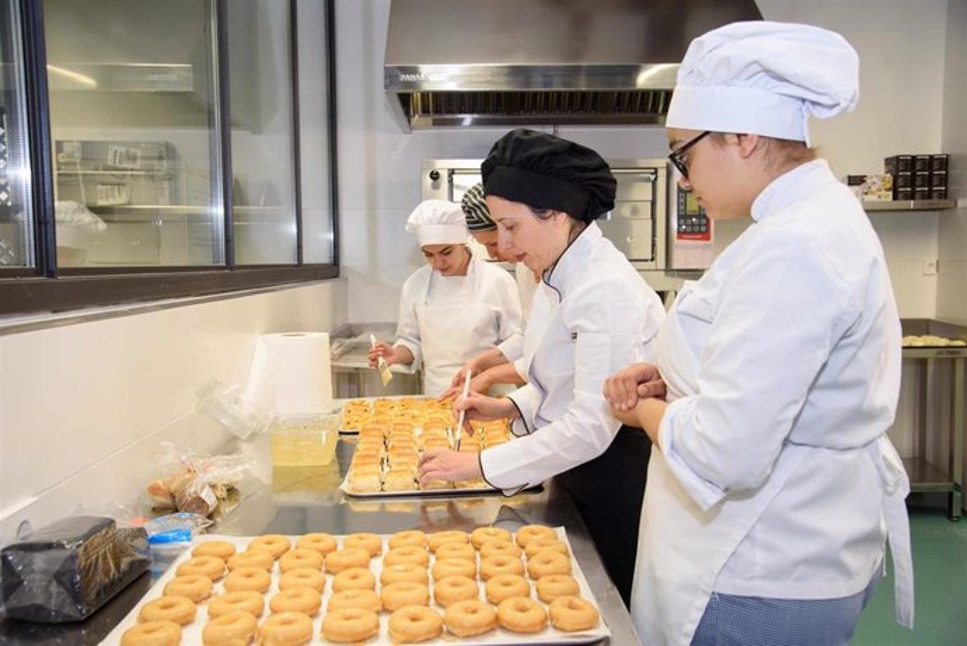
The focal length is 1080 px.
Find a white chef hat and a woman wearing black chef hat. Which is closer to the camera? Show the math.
White chef hat: pixel (764, 80), depth ≈ 173.4 cm
Woman wearing black chef hat: pixel (568, 344), depth ≈ 232.8 cm
Compare the depths: 173.4 < 232.8
Answer: white chef hat
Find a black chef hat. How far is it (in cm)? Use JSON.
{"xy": [550, 174], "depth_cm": 223.6}
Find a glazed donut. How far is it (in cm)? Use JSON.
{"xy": [168, 610], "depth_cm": 172.8}
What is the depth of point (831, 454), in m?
1.750
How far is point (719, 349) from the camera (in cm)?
165.5
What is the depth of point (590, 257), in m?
2.272
